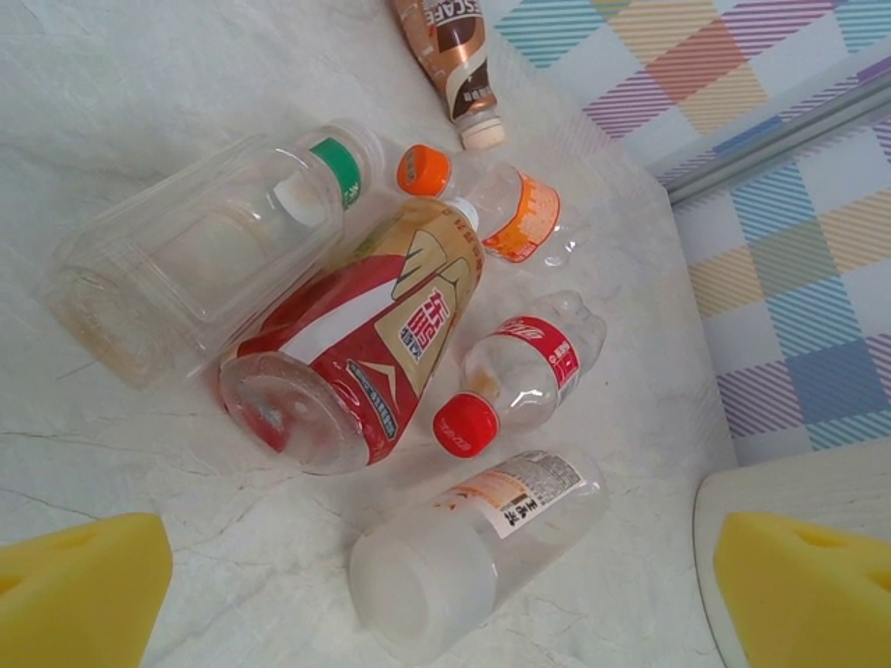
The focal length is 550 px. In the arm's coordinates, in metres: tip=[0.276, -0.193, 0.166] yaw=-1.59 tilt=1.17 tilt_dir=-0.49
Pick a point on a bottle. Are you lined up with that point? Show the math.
Bottle: pixel (521, 372)
Spot straight below the gripper: (122, 591)
Gap right in the image ≈ 0.157 m
Gap up in the image ≈ 0.114 m
Image right, in the arm's axes = (cos(yaw), sin(yaw)) = (cos(-1.59), sin(-1.59)) = (-0.019, -1.000)
Image up, in the arm's axes = (-sin(yaw), cos(yaw)) = (1.000, -0.019)
Move = gap right × image right + gap up × image up = 0.157 × (-0.019, -1.000) + 0.114 × (1.000, -0.019) = (0.111, -0.159) m
Target = tip + move = (0.276, -0.193) + (0.111, -0.159) = (0.387, -0.352) m
Length of the move = √(0.111² + (-0.159)²) = 0.194 m
Lined up (within 0.02 m)? 0.194 ≥ 0.02, so no
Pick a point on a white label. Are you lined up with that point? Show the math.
White label: pixel (511, 493)
Spot straight below the gripper: (122, 591)
Gap right in the image ≈ 0.146 m
Gap up in the image ≈ 0.048 m
Image right, in the arm's axes = (cos(yaw), sin(yaw)) = (cos(-1.59), sin(-1.59)) = (-0.019, -1.000)
Image up, in the arm's axes = (-sin(yaw), cos(yaw)) = (1.000, -0.019)
Move = gap right × image right + gap up × image up = 0.146 × (-0.019, -1.000) + 0.048 × (1.000, -0.019) = (0.045, -0.147) m
Target = tip + move = (0.276, -0.193) + (0.045, -0.147) = (0.321, -0.340) m
Length of the move = √(0.045² + (-0.147)²) = 0.154 m
Lined up (within 0.02 m)? 0.154 ≥ 0.02, so no
